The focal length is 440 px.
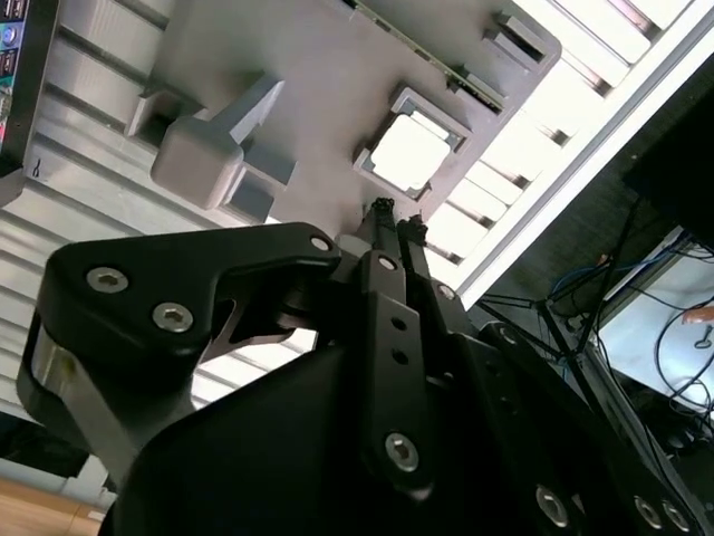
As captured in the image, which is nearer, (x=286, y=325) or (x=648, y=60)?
(x=286, y=325)

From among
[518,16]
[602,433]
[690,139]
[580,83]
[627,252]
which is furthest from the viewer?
[627,252]

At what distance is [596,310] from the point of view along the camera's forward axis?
1.143 meters

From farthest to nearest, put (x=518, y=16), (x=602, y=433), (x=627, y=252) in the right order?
(x=627, y=252), (x=518, y=16), (x=602, y=433)

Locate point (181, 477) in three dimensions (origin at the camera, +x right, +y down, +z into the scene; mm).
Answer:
(-21, 26, 54)

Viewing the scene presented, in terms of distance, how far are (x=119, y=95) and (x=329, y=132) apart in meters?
0.146

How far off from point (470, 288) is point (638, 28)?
215 millimetres

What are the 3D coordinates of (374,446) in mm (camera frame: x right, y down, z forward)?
(3, 25, 62)

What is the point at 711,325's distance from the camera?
1.310m

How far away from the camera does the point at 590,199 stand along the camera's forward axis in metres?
1.259

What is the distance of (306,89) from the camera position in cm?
29.1

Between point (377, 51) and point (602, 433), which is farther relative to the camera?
point (377, 51)

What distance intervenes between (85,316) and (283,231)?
0.052m

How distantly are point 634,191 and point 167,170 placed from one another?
1383mm

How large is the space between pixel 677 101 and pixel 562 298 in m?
0.606

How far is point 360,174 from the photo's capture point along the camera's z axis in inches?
12.16

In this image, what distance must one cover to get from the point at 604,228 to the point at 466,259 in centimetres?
114.4

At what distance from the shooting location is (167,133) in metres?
0.170

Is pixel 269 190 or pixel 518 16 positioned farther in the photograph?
pixel 269 190

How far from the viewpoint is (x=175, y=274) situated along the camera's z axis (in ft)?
0.267

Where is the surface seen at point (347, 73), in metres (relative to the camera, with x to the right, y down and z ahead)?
(-0.005, -0.125, 0.285)

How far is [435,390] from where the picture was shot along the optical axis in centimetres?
9.0

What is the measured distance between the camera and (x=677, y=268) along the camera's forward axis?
3.925ft
